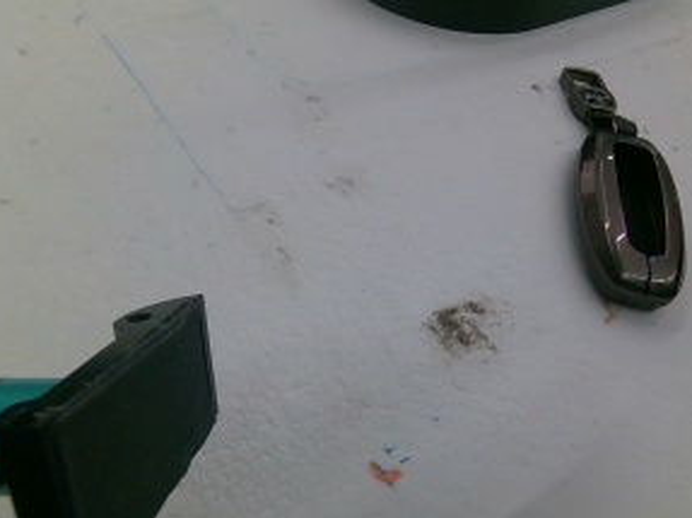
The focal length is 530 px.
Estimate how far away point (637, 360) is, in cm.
17.6
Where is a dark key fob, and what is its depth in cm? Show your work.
Pixel: (628, 198)
Opposite edges: (578, 192), (671, 180)
Span in the image = sqrt((671 - 578)^2 + (192 - 180)^2) = 94 px
True span: about 3.7 cm
Distance = focal length * true span / span in the image = 530 * 3.7 / 94 = 20.9 cm
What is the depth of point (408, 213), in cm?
19.9
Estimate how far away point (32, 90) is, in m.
0.206
